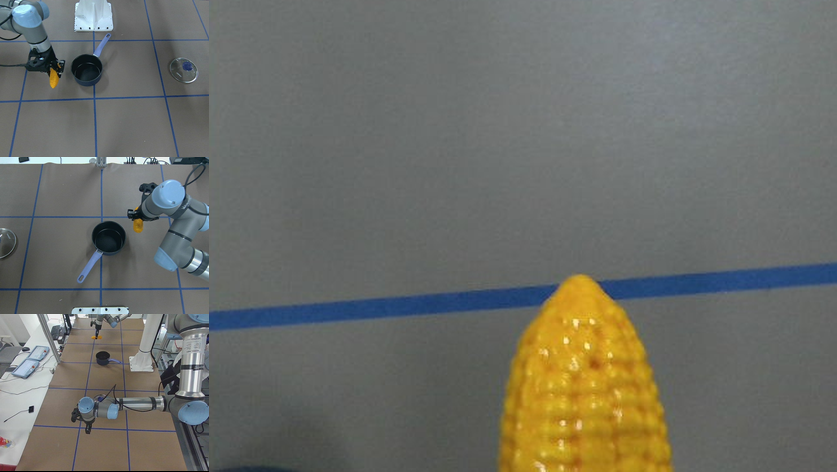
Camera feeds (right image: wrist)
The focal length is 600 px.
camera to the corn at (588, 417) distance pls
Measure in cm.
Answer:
About 13.5 centimetres.
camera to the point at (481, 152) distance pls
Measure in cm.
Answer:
About 31.1 centimetres.
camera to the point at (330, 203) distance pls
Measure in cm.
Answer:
About 31.4 centimetres.
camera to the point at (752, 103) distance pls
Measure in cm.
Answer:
About 30.1 centimetres.
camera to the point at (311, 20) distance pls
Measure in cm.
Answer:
About 33.3 centimetres.
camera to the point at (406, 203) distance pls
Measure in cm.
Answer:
About 31.1 centimetres.
